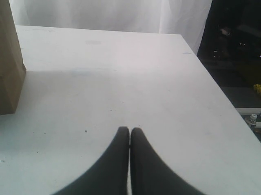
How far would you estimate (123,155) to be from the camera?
0.085m

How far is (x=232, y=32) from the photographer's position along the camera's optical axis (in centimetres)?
222.4

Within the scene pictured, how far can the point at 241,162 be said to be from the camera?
31.3cm

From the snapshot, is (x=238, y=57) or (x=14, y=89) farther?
(x=238, y=57)

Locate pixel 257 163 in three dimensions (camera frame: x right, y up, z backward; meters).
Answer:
(0.197, -0.116, -0.313)

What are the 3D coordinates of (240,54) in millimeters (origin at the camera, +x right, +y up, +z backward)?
(1295, 413, -2394)

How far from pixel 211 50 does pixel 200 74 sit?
197.4 centimetres

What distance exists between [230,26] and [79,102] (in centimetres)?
224.7

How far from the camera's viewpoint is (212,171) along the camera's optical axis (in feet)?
0.969

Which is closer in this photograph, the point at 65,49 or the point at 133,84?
the point at 133,84

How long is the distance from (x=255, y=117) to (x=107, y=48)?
1261 millimetres

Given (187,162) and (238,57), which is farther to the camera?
(238,57)

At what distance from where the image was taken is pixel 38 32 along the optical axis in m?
0.669

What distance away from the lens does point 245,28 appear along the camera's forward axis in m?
2.219

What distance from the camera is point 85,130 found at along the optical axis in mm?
340

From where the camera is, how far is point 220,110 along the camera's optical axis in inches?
16.24

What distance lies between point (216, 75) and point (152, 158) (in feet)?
7.433
